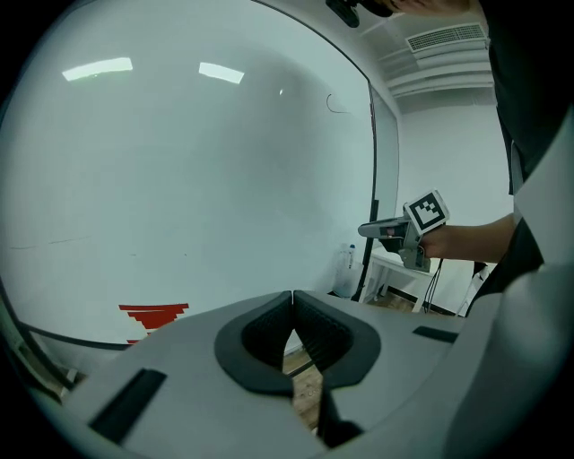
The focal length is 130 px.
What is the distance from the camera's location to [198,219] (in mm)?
180

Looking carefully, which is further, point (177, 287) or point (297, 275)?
point (297, 275)

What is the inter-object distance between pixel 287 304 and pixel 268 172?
8.16 inches

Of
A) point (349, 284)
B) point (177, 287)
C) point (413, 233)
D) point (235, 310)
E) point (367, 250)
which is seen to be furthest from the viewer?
point (367, 250)

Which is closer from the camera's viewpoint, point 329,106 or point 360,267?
point 329,106

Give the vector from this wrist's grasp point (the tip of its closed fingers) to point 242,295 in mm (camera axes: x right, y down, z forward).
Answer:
(-98, 78, 129)

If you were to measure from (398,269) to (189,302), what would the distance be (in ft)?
4.004

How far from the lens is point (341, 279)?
375mm

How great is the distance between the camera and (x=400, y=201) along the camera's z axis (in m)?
1.422

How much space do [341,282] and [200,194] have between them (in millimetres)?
408

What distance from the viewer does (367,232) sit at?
29.1cm

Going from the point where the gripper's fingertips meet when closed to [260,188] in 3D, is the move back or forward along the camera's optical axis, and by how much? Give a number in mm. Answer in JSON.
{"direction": "forward", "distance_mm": 115}

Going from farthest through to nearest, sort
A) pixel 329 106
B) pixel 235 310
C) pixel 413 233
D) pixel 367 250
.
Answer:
1. pixel 367 250
2. pixel 329 106
3. pixel 413 233
4. pixel 235 310

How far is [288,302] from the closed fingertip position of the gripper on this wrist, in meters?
0.019

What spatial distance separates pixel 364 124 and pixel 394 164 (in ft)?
4.265

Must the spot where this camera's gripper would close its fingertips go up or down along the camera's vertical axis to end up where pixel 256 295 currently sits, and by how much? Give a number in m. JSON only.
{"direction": "down", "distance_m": 0.086}

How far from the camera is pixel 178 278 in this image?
0.564 ft

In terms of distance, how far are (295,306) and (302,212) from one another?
0.212m

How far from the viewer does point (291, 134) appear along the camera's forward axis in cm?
23.6

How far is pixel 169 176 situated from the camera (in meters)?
0.146

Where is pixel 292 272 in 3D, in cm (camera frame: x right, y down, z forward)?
(0.9, 10.4, 29.9)

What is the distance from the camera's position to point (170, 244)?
16.1cm

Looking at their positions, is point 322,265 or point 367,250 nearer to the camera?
point 322,265

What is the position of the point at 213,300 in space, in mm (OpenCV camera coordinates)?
(-135, 133, 209)

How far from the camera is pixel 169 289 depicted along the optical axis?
0.540 ft

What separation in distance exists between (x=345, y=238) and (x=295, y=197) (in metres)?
0.227

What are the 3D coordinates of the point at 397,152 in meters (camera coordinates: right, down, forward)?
(1.352, -0.932, 1.290)
